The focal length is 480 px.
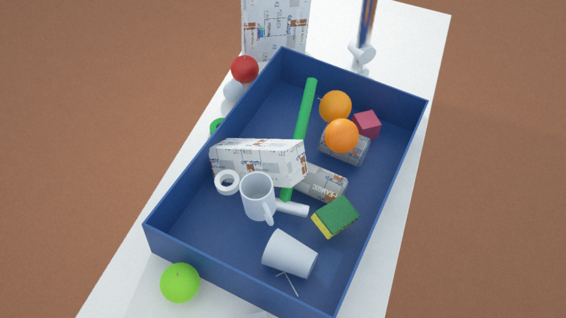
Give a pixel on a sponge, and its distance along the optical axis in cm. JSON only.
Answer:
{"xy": [335, 216], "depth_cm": 99.5}

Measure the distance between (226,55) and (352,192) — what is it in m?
1.685

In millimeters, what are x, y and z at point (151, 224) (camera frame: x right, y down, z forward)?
(-259, 130, 943)

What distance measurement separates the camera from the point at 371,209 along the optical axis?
110.1 centimetres

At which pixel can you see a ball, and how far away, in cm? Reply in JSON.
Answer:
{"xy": [233, 91], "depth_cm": 124.0}

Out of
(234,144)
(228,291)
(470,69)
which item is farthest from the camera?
(470,69)

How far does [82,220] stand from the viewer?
77.09 inches

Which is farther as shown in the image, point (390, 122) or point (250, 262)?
point (390, 122)

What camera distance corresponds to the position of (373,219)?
1085 millimetres

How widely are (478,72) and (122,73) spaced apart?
1.917 metres

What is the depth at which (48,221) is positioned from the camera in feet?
6.391

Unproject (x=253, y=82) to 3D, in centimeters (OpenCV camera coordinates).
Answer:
(-7.1, -18.4, 116.1)

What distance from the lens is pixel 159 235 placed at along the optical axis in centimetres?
91.3

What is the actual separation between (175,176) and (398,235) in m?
0.529

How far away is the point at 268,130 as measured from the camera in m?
1.225

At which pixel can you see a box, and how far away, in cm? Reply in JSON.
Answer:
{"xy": [261, 159], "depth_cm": 99.0}

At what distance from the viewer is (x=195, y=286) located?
0.917 meters

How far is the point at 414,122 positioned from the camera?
122.5 cm

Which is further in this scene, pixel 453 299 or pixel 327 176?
pixel 453 299

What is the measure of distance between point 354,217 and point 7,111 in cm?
196.7

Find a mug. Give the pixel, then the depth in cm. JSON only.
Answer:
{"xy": [258, 190], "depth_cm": 101.1}
